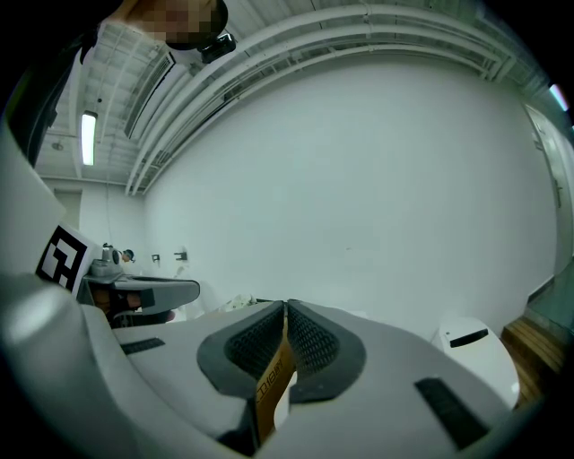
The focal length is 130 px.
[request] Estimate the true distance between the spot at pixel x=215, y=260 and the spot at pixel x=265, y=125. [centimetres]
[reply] Approximately 128 centimeters.
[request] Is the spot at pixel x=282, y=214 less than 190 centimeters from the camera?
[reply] Yes.
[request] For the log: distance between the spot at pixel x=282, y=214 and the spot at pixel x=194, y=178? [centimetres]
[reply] Approximately 124 centimeters.
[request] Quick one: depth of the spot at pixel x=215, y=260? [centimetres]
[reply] Approximately 115 centimeters.
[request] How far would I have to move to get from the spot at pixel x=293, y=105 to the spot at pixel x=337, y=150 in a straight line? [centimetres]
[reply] Approximately 60 centimeters.
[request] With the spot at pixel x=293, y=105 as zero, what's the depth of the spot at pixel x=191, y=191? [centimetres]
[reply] Approximately 47 centimeters.
